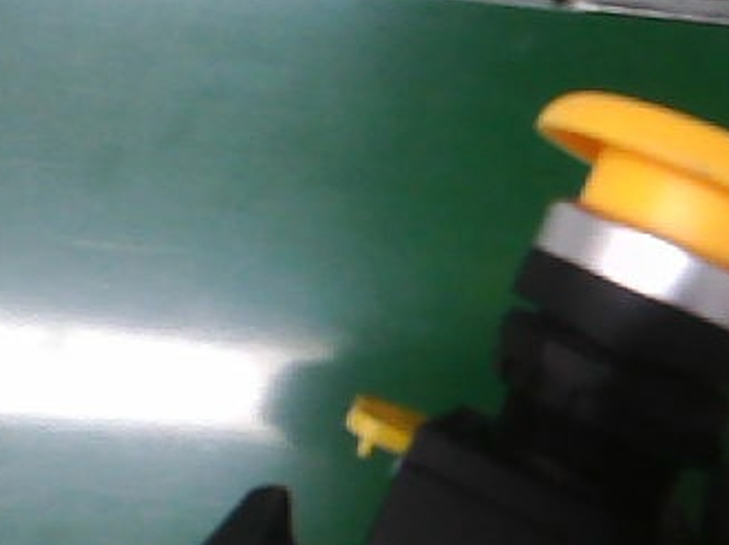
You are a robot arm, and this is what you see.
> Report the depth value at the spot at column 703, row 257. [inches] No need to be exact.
4 inches
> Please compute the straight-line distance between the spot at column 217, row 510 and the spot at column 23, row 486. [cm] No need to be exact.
3 centimeters
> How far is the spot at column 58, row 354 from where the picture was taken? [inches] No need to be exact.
8 inches
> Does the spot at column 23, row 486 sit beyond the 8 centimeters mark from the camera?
Yep
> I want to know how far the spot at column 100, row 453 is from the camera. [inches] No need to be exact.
8 inches
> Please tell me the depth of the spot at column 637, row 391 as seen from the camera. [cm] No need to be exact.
10 centimeters
